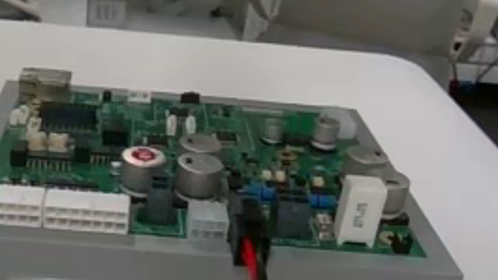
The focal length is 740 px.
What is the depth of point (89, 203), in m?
0.276
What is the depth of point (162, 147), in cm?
34.3
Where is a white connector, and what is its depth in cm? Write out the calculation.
Location: (61, 209)
Edge pixels: (43, 208), (128, 214)
Size in pixels = √((128 − 43)² + (214 − 208)²) = 85 px
Physical size ≈ 3.1 cm
Distance from the camera = focal length × physical size ÷ size in pixels = 740 × 3.1 ÷ 85 = 27.0 cm
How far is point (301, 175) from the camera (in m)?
0.334
